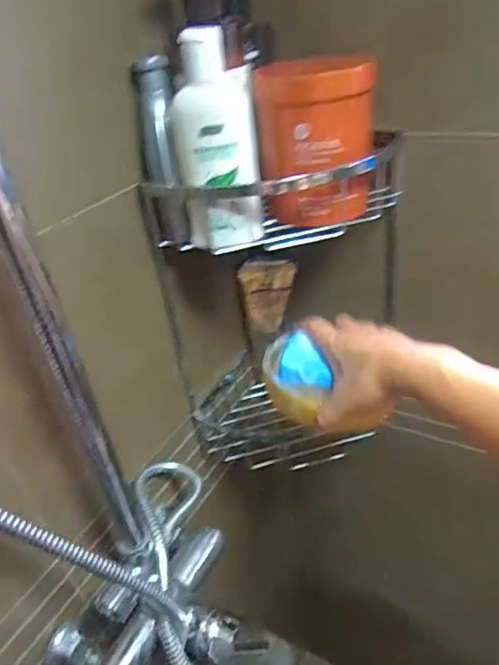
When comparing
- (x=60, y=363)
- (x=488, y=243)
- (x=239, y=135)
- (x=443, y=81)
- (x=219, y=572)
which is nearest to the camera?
(x=60, y=363)

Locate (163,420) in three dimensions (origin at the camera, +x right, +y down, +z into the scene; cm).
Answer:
(-10.4, 10.6, 62.1)

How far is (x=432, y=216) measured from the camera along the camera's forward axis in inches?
22.43

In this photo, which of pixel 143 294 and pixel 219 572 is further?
pixel 219 572

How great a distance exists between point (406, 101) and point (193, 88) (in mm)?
229

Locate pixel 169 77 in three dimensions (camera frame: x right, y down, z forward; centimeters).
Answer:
(-7.2, -22.9, 46.2)

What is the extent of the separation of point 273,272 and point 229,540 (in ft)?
2.124

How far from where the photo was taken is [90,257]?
45.3 centimetres

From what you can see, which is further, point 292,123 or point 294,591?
point 294,591

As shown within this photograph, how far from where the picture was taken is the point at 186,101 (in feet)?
1.383

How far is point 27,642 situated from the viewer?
497mm

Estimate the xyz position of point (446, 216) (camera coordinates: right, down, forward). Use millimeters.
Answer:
(216, -127, 564)

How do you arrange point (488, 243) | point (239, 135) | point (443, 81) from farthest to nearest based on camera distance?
point (488, 243), point (443, 81), point (239, 135)

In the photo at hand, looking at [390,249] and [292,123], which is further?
[390,249]

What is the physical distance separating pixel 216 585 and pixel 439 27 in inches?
40.75

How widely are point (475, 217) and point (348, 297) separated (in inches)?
7.30

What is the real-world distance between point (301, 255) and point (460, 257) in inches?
7.84

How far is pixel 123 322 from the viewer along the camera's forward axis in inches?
20.75

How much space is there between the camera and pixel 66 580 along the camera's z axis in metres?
0.528

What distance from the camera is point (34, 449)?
1.505ft

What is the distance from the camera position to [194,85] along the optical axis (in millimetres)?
416

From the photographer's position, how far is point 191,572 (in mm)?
570

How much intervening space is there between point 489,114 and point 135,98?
334 millimetres
